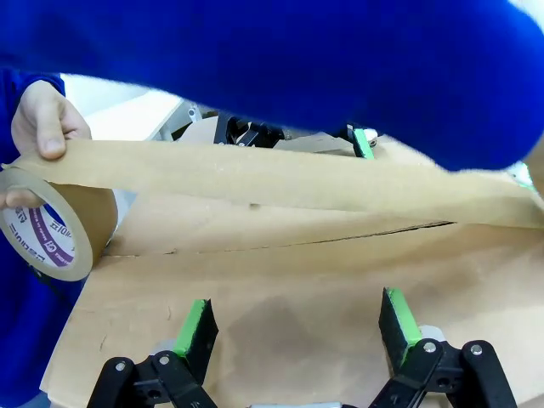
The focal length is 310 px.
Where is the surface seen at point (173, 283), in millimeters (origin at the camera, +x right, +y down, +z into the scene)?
(-66, 50, 196)

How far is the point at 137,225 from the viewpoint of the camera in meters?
0.256

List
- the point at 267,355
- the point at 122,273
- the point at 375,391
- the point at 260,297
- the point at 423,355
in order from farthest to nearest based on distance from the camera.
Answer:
the point at 122,273 → the point at 260,297 → the point at 267,355 → the point at 375,391 → the point at 423,355

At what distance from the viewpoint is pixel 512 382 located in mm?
98

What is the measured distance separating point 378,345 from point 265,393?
0.060 m

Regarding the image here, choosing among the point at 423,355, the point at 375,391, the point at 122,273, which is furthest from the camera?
the point at 122,273

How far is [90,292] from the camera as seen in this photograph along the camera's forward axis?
7.92 inches

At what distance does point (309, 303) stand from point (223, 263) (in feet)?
0.221

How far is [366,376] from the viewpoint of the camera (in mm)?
126

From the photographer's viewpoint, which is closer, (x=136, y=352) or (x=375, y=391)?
(x=375, y=391)

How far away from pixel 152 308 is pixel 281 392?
0.329ft

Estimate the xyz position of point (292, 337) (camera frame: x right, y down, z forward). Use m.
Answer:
(0.011, 0.067, 0.151)

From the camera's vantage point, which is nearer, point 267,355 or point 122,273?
point 267,355

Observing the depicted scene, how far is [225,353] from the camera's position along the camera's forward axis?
0.151 metres

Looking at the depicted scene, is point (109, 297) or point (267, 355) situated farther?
point (109, 297)

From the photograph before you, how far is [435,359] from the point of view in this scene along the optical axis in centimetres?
8.1

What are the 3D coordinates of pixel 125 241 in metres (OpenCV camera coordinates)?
(-0.125, 0.028, 0.242)

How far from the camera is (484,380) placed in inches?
2.58

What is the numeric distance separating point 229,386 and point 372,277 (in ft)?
0.327

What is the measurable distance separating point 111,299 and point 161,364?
0.411ft

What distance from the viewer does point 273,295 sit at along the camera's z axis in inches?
6.92

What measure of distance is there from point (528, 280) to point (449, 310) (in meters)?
0.060

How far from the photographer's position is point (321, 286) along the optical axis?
17.4cm
